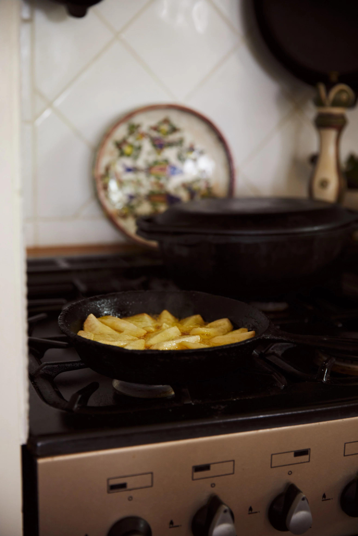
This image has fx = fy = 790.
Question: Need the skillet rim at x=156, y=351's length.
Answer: 23.5cm.

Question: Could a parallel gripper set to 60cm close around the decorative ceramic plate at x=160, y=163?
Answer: yes

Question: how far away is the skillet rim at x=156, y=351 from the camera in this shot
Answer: 82.8cm or so.

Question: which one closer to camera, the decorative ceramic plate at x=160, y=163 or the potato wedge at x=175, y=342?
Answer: It's the potato wedge.

